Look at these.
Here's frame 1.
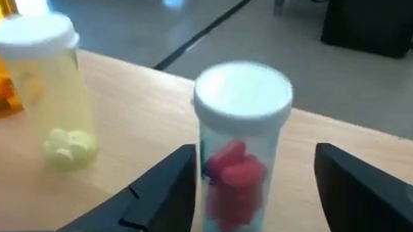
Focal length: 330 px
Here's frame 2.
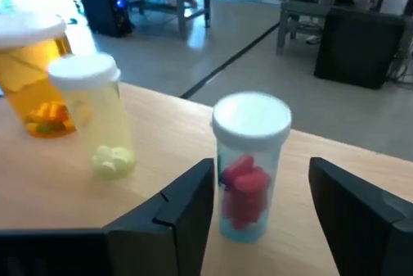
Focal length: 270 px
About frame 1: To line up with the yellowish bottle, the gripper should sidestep left.
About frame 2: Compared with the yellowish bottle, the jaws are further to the right in the image.
